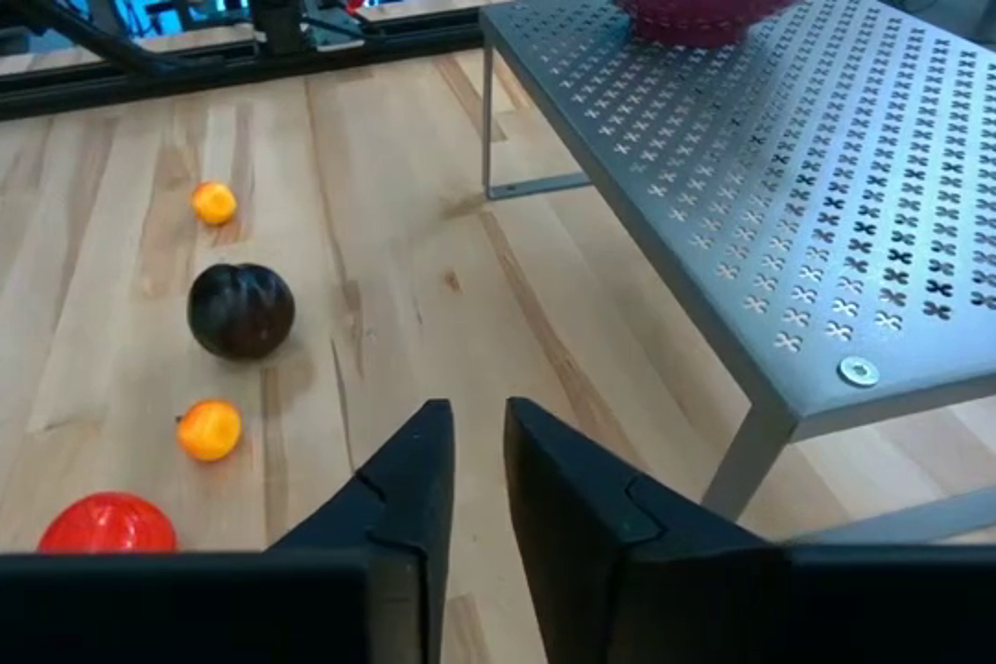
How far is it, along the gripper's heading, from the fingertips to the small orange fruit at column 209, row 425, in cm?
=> approx. 17.0 centimeters
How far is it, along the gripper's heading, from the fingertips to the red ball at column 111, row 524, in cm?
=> approx. 10.7 centimeters
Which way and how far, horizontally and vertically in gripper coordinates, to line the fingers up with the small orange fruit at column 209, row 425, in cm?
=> left: 12.4 centimeters, then down: 9.5 centimeters
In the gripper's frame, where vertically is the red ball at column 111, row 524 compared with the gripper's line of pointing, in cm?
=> down: 10.6 centimeters
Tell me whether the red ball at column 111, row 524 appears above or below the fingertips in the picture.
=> below
